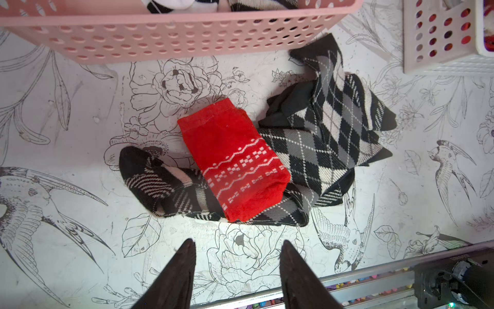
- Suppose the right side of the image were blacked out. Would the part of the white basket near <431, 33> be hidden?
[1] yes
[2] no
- [1]
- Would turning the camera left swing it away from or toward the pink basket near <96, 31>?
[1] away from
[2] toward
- [2]
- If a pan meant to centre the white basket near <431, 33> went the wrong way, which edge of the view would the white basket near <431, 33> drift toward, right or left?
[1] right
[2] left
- [1]
